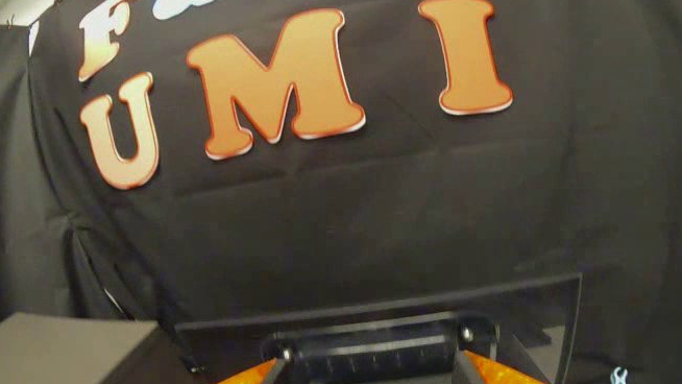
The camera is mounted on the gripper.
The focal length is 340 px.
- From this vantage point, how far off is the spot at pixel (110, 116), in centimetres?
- around 83.3 centimetres
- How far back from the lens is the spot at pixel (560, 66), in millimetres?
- around 625 millimetres
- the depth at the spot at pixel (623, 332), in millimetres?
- around 695 millimetres
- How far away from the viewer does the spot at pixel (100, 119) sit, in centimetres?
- around 83.8 centimetres
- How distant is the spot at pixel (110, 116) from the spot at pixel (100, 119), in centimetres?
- around 4.5 centimetres
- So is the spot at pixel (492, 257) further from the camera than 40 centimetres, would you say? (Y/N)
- Y
